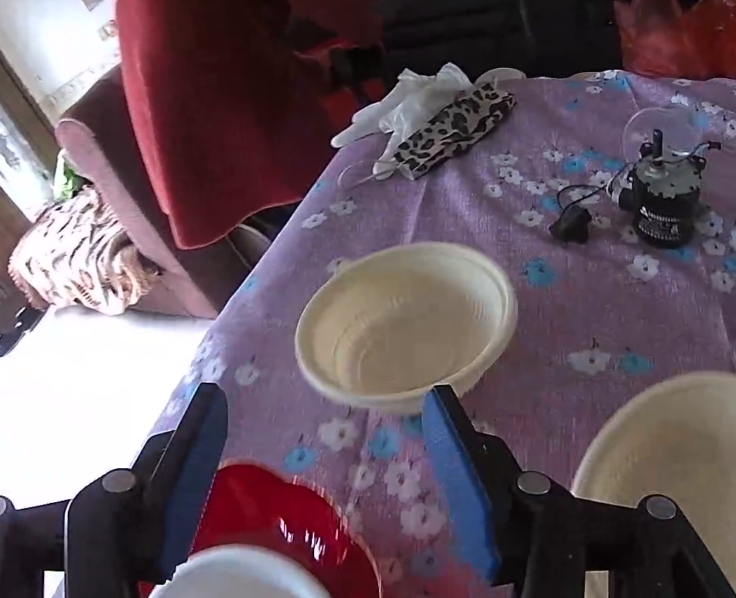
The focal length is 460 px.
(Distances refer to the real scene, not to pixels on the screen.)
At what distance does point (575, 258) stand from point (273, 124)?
0.601 meters

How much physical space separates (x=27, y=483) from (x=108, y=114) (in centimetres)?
153.5

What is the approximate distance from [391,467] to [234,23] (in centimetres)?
71.1

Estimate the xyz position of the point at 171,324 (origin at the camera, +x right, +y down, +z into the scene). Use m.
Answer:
(-0.797, 0.109, 1.722)

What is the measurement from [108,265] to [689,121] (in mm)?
1721

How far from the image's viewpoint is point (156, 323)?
1.759m

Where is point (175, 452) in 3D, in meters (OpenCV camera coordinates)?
(-0.040, 0.033, 0.086)

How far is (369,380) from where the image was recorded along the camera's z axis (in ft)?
1.057

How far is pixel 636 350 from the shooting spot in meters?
0.267

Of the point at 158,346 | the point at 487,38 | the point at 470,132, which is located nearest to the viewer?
the point at 470,132

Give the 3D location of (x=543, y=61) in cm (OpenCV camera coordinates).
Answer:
(51.5, -66.0, 109.1)

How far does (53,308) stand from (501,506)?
9.314 ft

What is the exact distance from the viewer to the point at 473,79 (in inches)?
47.62

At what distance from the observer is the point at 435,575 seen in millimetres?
223

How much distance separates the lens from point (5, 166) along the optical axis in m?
2.223

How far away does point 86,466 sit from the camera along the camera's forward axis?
1360mm

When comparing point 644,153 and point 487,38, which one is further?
point 487,38

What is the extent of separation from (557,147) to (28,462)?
2.140m

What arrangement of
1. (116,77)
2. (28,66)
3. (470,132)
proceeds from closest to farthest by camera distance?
(470,132), (116,77), (28,66)

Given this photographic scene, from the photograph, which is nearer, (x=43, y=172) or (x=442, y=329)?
(x=442, y=329)

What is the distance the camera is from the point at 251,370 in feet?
1.176

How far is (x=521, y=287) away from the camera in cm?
33.7

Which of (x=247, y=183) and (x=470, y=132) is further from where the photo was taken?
(x=247, y=183)
